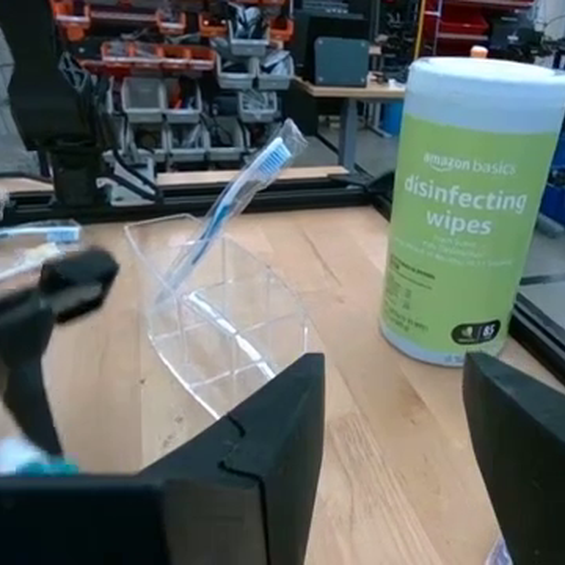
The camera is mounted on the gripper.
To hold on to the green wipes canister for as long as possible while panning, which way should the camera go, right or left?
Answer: right
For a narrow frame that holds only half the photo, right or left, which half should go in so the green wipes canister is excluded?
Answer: left
